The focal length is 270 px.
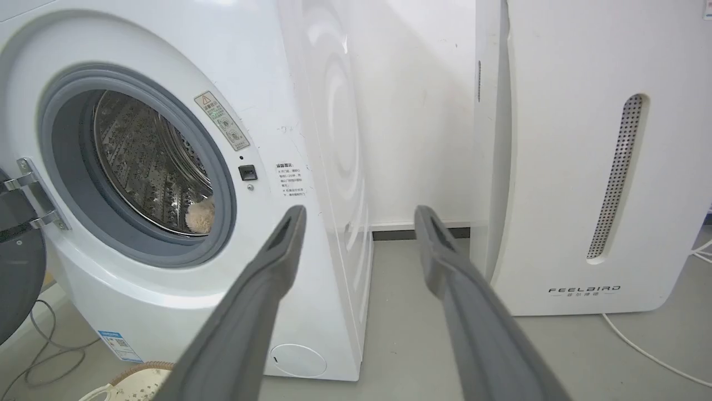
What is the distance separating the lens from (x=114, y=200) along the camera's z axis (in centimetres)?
52.9

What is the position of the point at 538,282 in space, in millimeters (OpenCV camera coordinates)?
(390, 181, 572)

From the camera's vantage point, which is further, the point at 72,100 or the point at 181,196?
the point at 181,196

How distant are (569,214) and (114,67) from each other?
74.2 centimetres

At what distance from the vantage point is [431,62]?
0.714 meters

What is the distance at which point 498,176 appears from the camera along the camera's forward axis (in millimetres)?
519

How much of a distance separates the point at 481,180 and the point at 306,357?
1.694 ft

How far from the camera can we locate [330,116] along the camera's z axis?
45.7cm

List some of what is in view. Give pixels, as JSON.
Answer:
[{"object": "door ring", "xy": [202, 216]}]

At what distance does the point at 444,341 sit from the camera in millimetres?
624

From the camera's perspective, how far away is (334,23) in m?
0.538

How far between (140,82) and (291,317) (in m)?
0.419

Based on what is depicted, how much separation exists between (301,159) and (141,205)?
45.9 centimetres

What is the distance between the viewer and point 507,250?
0.541 m

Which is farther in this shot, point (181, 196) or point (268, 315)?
point (181, 196)

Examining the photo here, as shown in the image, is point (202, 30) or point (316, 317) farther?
point (316, 317)

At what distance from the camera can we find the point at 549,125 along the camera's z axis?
0.423 m

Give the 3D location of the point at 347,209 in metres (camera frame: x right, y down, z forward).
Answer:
(-0.015, 0.023, 0.554)
